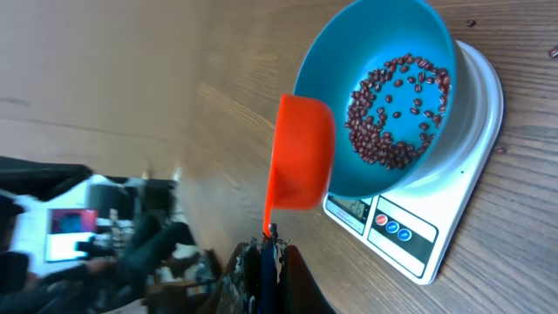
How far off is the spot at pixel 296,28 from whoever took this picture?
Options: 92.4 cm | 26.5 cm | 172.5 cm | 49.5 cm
49.5 cm

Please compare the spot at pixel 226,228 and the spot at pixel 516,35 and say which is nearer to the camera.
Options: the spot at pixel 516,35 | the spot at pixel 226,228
the spot at pixel 516,35

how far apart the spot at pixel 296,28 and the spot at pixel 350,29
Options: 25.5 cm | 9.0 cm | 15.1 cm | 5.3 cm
25.5 cm

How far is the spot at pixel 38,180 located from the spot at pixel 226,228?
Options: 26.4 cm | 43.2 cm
43.2 cm

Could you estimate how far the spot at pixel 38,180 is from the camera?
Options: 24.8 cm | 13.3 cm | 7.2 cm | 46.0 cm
24.8 cm

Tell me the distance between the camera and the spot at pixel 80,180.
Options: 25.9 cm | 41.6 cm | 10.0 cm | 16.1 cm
25.9 cm

